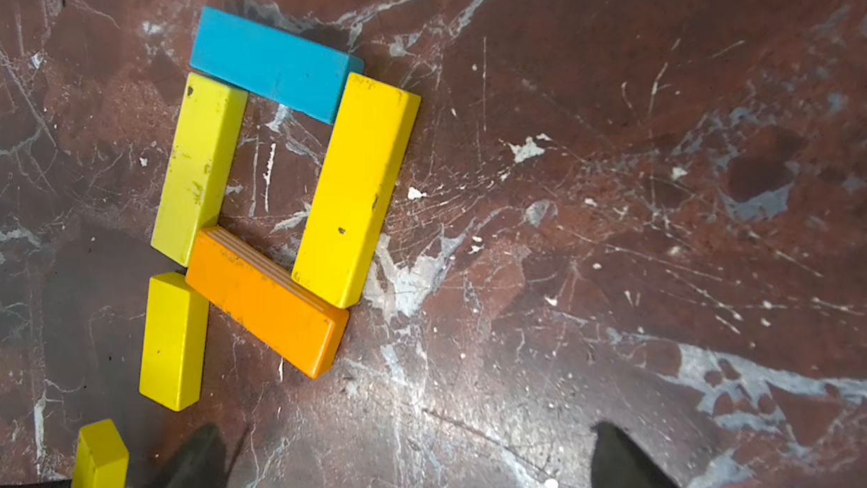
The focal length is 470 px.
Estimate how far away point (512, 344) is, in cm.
18.8
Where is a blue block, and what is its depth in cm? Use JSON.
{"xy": [258, 58], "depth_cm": 22.2}
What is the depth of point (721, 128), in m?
0.158
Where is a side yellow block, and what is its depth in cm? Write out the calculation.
Location: (103, 456)
Edges: (73, 475), (125, 482)
Size in pixels = √((125 − 73)² + (482 − 475)²) = 52 px
Real size ≈ 2.6 cm
Depth = focal length × real size / size in pixels = 470 × 2.6 / 52 = 23.5 cm
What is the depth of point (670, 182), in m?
0.165
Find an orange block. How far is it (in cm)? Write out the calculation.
Location: (244, 283)
Edges: (245, 327), (283, 270)
Size in pixels = √((283 − 245)² + (327 − 270)²) = 69 px
Real size ≈ 3.2 cm
Depth = focal length × real size / size in pixels = 470 × 3.2 / 69 = 21.8 cm
